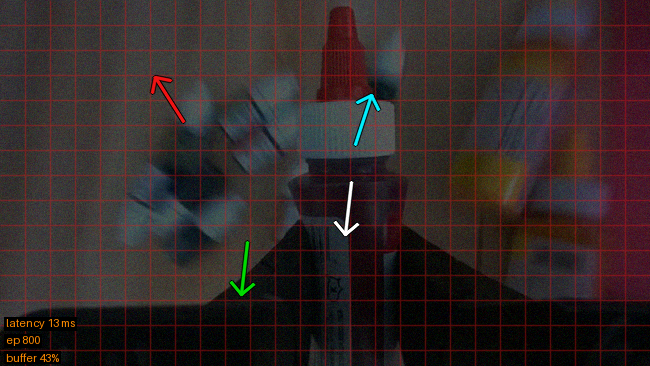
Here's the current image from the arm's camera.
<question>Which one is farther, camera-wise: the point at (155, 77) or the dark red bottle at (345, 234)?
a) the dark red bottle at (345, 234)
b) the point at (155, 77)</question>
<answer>b</answer>
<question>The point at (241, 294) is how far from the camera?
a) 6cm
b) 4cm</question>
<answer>a</answer>
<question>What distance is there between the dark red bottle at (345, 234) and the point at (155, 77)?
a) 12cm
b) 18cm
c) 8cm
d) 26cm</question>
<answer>b</answer>
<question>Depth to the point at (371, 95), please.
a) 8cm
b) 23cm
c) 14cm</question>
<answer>a</answer>
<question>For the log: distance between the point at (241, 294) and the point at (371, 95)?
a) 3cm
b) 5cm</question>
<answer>b</answer>
